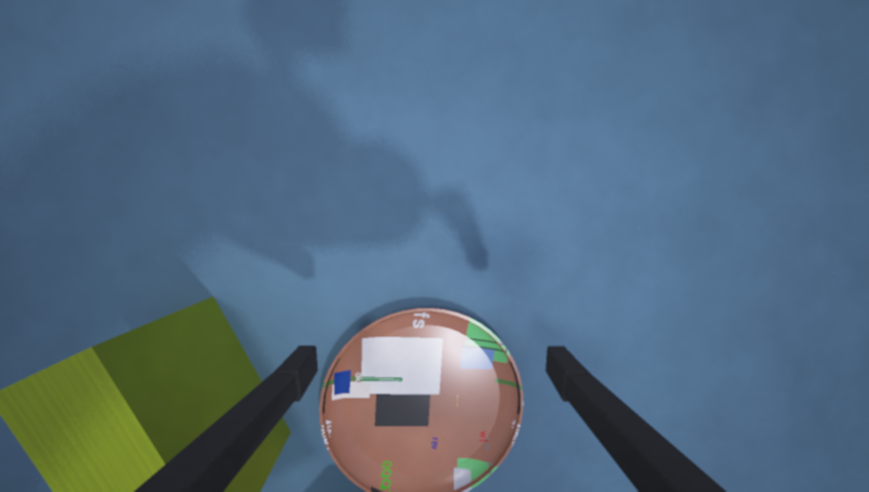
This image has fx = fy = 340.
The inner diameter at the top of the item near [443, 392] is 13.7 cm.
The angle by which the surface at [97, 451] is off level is 0 degrees.
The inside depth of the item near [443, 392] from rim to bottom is 0.9 cm.
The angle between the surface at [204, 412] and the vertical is 0 degrees.
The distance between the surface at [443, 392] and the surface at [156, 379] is 16.6 cm.
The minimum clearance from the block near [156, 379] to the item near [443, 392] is 2.5 cm.
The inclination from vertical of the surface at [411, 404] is 90 degrees.
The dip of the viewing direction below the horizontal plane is 83 degrees.
